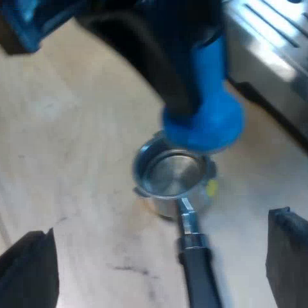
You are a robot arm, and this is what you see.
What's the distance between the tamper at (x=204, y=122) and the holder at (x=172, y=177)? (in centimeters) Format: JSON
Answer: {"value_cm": 9.3}
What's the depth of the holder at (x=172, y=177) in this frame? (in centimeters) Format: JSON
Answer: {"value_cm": 30.6}
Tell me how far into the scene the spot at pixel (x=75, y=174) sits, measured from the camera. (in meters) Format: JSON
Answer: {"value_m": 0.334}
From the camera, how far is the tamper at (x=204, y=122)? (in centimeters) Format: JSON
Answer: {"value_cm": 22.1}
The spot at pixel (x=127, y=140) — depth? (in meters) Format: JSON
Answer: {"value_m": 0.349}
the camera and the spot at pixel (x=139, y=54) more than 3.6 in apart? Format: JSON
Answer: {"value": true}
